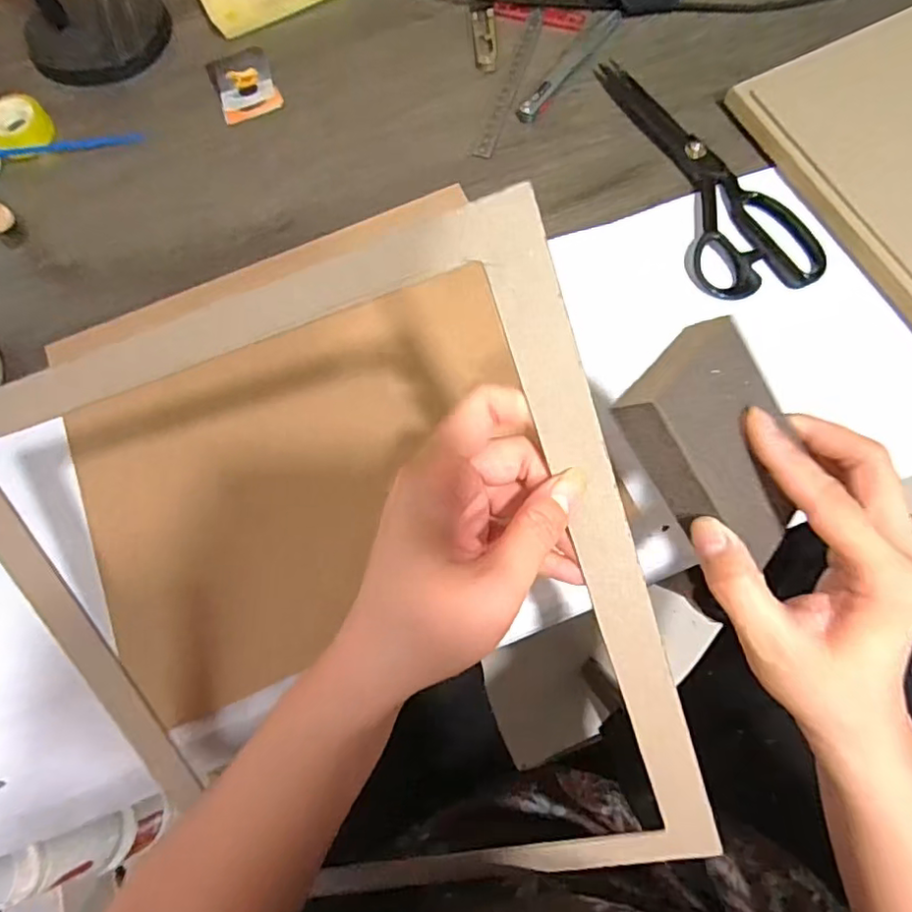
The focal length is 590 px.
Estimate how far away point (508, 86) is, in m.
0.495
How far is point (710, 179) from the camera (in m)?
0.453
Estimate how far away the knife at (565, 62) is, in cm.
49.9
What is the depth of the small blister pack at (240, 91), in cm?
51.8
